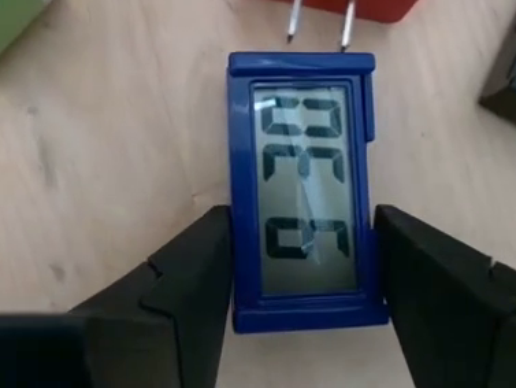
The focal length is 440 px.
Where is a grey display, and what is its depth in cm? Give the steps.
Pixel: (301, 115)
Edges: (300, 88), (308, 292)
Apparent size = √((308 − 300)² + (292 − 88)²) = 204 px
Actual size ≈ 4.3 cm
Distance from the camera = focal length × actual size ÷ apparent size = 440 × 4.3 ÷ 204 = 9.3 cm
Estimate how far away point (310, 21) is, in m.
0.12
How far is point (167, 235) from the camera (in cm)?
10.5
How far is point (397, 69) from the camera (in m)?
0.11
